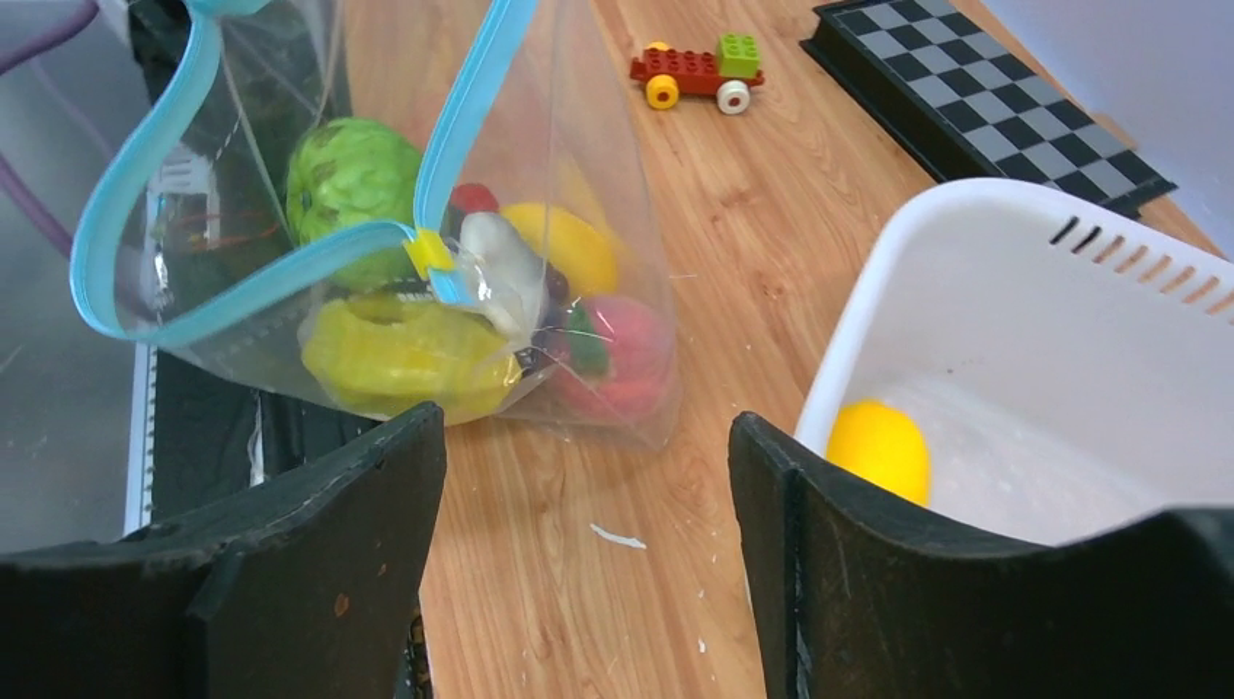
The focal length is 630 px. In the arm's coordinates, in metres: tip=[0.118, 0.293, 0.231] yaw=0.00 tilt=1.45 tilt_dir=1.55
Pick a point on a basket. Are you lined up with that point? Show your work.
Basket: at (1035, 328)
Going straight down, the gripper lands at: (546, 600)
Gap right in the image ≈ 0.277 m
Gap up in the image ≈ 0.143 m
Image right, in the arm's axes = (cos(yaw), sin(yaw)) = (cos(0.00), sin(0.00)) = (1.000, 0.000)
Image up, in the arm's axes = (-sin(yaw), cos(yaw)) = (0.000, 1.000)
Move = gap right × image right + gap up × image up = 0.277 × (1.000, 0.000) + 0.143 × (0.000, 1.000) = (0.277, 0.143) m
New position = tip + move = (0.118, 0.293) + (0.277, 0.143) = (0.395, 0.436) m
Length of the move = √(0.277² + 0.143²) = 0.312 m
Lined up (within 0.02 m)? 0.312 ≥ 0.02, so no
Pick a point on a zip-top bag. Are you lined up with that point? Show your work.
Zip-top bag: at (422, 233)
Going straight down, the gripper lands at: (546, 600)
Gap right in the image ≈ -0.050 m
Gap up in the image ≈ 0.066 m
Image right, in the arm's axes = (cos(yaw), sin(yaw)) = (cos(0.00), sin(0.00)) = (1.000, 0.000)
Image up, in the arm's axes = (-sin(yaw), cos(yaw)) = (0.000, 1.000)
Move = gap right × image right + gap up × image up = -0.050 × (1.000, 0.000) + 0.066 × (0.000, 1.000) = (-0.050, 0.066) m
New position = tip + move = (0.118, 0.293) + (-0.050, 0.066) = (0.068, 0.359) m
Length of the move = √((-0.050)² + 0.066²) = 0.083 m
Lined up (within 0.02 m)? 0.083 ≥ 0.02, so no
